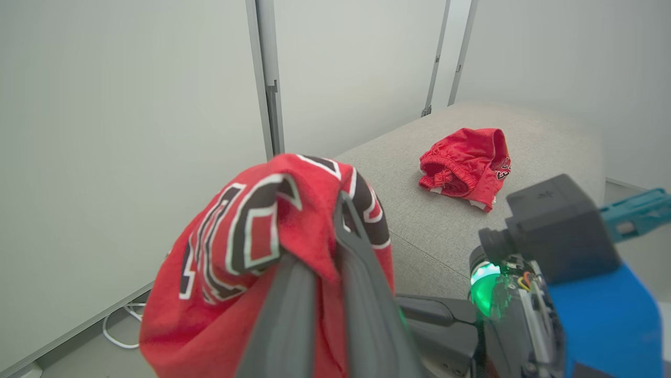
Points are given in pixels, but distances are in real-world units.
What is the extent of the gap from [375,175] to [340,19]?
554 mm

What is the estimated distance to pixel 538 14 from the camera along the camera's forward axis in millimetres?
995

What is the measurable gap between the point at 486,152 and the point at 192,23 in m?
0.621

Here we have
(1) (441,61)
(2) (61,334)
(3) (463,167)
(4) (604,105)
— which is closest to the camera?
(3) (463,167)

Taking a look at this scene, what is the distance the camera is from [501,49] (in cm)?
114.4

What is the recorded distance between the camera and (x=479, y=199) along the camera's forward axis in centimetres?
41.6

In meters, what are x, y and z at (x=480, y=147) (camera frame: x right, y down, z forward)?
(0.249, -0.058, 0.436)

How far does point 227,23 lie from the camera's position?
1.841ft

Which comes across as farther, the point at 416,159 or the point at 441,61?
the point at 441,61

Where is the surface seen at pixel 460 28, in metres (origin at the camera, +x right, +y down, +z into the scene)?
(0.615, -0.756, 1.237)

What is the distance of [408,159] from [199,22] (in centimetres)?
53.6

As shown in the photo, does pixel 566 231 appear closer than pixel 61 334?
Yes

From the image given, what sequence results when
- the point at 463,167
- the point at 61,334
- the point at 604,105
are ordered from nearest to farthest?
1. the point at 463,167
2. the point at 61,334
3. the point at 604,105

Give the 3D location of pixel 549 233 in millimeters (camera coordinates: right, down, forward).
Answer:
(78, 19, 90)

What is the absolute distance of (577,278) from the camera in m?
0.091

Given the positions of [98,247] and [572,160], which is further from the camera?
[572,160]

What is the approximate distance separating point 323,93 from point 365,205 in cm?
81.4

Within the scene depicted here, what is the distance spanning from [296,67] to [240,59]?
0.585 ft

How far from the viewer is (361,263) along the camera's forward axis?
2.74 inches

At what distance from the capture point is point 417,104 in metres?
1.416

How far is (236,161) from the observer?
27.84 inches

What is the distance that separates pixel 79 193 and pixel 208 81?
0.340 meters

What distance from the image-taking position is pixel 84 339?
1.906ft
